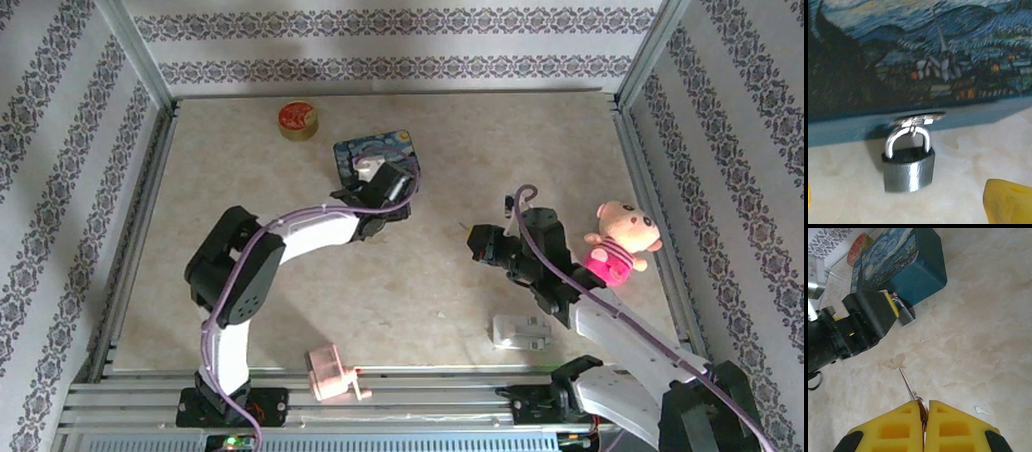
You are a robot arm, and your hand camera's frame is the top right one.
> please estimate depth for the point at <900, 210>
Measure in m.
about 0.141m
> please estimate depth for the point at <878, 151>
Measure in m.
about 0.148m
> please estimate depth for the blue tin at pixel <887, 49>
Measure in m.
about 0.087m
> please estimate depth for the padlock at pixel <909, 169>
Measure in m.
about 0.125m
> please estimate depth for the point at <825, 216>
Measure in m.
about 0.130m
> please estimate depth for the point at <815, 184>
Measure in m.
about 0.133m
